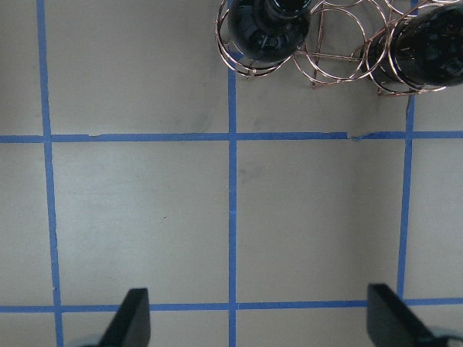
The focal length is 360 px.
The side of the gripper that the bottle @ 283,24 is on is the right.
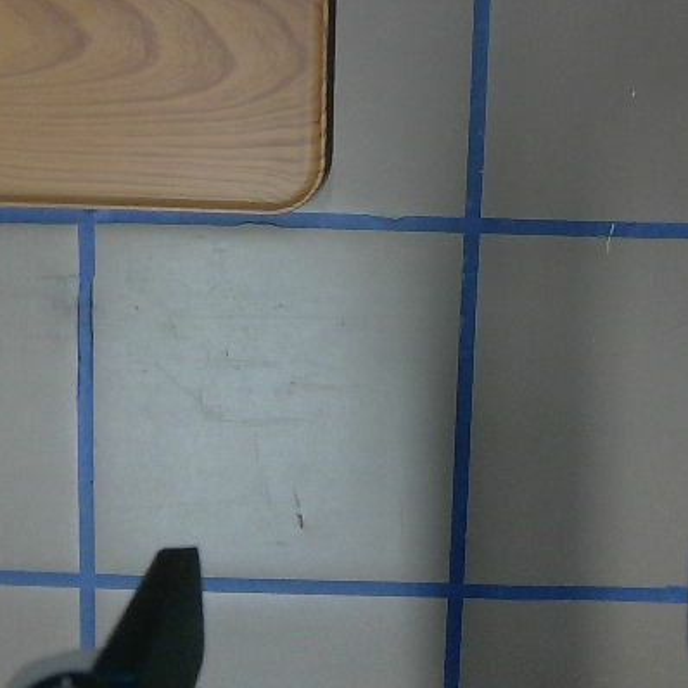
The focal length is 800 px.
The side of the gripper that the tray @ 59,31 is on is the left.
